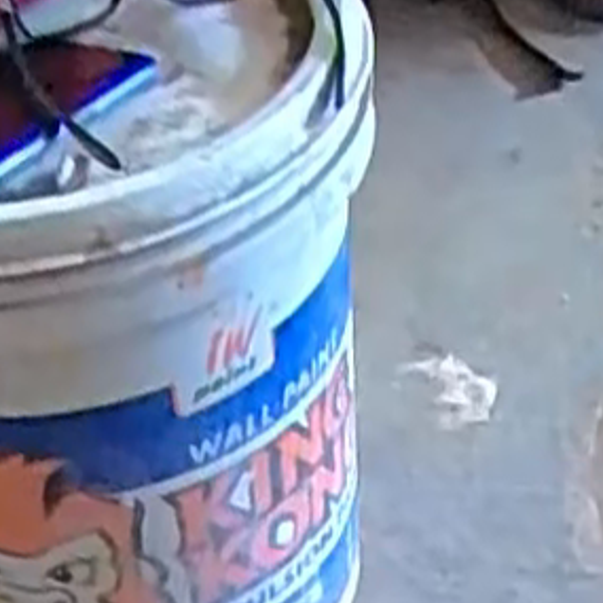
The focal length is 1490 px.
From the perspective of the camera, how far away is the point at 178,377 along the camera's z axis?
66.6cm

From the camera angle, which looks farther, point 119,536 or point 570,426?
point 570,426

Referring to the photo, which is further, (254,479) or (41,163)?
(254,479)

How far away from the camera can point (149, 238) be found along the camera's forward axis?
1.961 feet

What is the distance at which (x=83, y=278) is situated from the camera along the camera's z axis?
61.2cm

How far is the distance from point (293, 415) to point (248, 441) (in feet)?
0.104

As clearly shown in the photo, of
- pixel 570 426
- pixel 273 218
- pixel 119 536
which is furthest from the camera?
pixel 570 426

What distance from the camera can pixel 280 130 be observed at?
632 millimetres

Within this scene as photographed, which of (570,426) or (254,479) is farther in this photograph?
(570,426)

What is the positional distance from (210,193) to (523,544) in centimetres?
38.6

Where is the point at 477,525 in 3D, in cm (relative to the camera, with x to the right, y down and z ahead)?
(11.1, 14.1, 92.6)

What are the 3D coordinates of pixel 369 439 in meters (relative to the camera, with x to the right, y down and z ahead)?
(0.046, 0.094, 1.016)

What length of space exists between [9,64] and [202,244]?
16.6cm

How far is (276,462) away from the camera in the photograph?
2.419 ft

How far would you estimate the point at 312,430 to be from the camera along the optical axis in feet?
2.474

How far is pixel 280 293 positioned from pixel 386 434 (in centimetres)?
35.7

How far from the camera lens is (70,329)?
630mm

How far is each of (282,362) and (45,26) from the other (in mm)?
218

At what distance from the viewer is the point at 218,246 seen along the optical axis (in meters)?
0.621

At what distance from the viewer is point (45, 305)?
62.0cm

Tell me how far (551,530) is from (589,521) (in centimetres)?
3.9

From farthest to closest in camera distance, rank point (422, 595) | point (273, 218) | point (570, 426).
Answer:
point (570, 426) → point (422, 595) → point (273, 218)

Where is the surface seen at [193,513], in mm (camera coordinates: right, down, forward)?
(-53, 103, 718)
